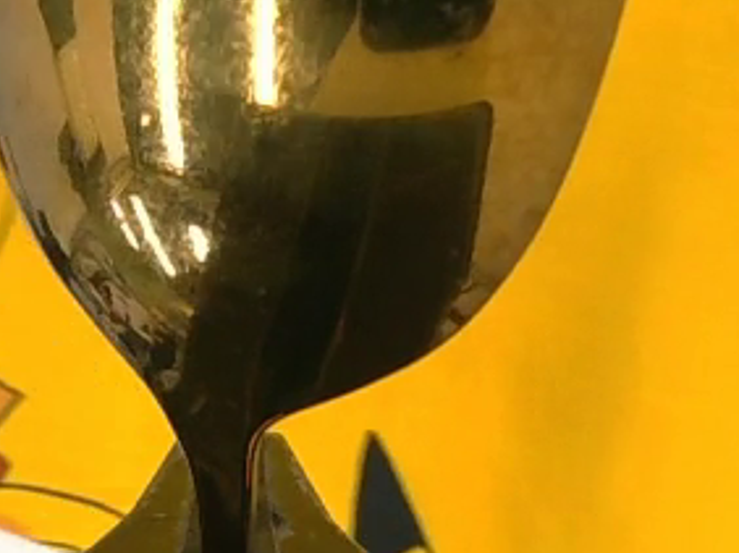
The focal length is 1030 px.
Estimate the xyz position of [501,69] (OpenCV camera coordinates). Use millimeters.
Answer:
(14, -22, 110)

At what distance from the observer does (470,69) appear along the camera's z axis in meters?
0.109

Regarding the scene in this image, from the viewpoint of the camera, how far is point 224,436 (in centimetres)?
11.6

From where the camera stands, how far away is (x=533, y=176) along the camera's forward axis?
4.55 inches

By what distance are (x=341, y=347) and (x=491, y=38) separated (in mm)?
37

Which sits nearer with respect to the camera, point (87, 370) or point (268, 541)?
point (268, 541)

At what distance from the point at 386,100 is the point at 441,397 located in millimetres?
169

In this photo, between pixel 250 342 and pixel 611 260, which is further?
pixel 611 260

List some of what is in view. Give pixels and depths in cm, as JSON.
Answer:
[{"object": "gold spoon", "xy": [289, 17], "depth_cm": 10.5}]

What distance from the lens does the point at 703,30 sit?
222 mm

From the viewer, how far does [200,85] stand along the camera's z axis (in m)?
0.106

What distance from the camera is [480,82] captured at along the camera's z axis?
11.0 centimetres

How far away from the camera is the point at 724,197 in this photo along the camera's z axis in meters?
0.231

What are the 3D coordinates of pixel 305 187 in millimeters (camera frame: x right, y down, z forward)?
(-7, -9, 109)

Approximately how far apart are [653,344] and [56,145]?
171 mm

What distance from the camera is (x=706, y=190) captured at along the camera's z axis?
232mm

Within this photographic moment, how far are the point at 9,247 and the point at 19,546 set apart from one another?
0.112 meters

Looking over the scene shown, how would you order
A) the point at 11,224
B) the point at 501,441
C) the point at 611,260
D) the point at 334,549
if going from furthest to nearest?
1. the point at 11,224
2. the point at 501,441
3. the point at 611,260
4. the point at 334,549
